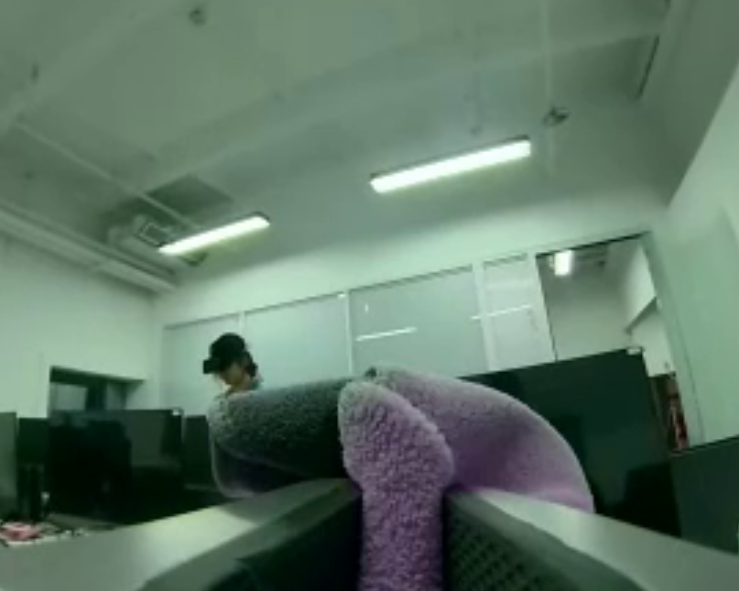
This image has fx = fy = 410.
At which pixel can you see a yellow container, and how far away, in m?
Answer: No yellow container in view, so I can't say.
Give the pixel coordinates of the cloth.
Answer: (399, 584)
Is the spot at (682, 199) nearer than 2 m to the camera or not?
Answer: No
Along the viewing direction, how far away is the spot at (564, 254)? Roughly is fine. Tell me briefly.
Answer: Estimated at 3.4 m.
